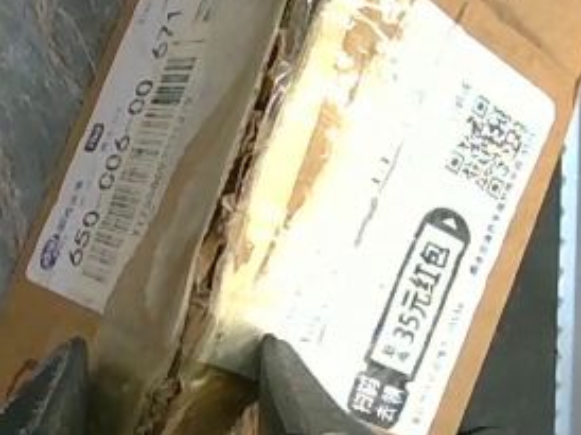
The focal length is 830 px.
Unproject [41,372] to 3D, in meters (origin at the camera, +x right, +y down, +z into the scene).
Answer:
(-0.036, 0.022, 0.115)

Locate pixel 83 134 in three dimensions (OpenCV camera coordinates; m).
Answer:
(-0.045, -0.018, 0.177)

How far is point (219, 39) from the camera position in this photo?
144mm

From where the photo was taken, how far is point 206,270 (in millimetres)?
131

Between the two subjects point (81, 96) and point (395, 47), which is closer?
point (395, 47)

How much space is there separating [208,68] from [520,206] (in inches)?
2.80

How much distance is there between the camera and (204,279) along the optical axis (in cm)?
13.1

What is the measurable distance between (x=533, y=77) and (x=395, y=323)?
0.056 m

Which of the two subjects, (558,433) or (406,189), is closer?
(406,189)

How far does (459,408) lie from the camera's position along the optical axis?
170 mm

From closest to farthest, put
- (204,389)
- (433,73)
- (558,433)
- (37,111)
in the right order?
(204,389) < (433,73) < (37,111) < (558,433)

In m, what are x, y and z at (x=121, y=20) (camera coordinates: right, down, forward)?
(-0.038, -0.044, 0.186)

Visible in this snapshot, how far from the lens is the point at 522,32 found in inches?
6.66

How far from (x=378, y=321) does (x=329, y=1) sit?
0.059 metres

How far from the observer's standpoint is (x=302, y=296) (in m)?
0.147

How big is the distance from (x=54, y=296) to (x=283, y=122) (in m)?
0.058

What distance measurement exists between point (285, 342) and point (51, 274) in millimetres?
53

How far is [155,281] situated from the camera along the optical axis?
13.5cm

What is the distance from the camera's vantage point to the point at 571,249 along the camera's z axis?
0.313 metres

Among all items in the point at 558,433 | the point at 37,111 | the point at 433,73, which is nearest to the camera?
the point at 433,73

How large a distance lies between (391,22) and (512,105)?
0.036 metres

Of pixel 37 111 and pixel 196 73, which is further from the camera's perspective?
pixel 37 111

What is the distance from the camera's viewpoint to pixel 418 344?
0.164 metres
